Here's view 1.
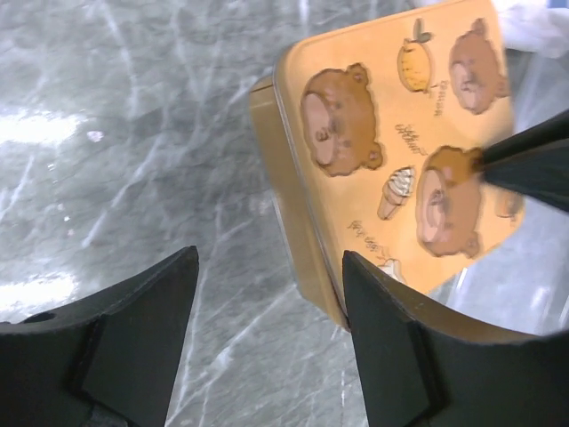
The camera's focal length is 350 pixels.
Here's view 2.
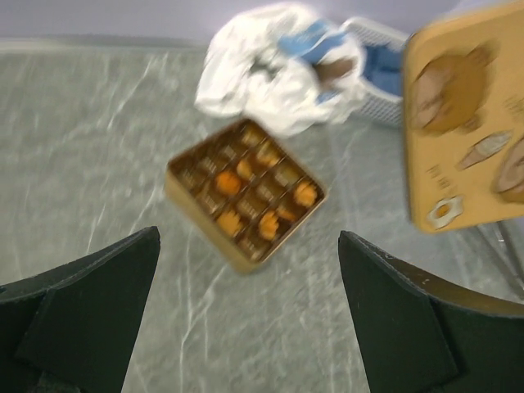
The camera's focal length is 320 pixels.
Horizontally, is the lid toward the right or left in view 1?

right

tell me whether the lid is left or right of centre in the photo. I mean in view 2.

right

